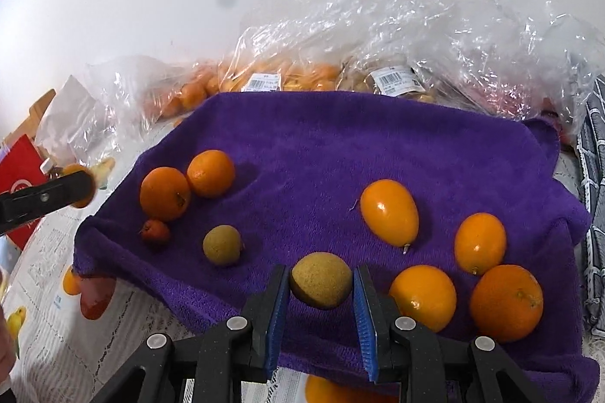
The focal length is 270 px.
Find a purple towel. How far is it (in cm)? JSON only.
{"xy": [305, 153], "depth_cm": 22.7}
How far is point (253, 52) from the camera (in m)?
0.308
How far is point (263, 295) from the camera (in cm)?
9.4
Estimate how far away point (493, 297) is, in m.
0.101
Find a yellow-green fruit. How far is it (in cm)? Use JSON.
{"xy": [321, 278], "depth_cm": 10.6}
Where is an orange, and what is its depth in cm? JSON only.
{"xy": [422, 292], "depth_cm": 10.8}
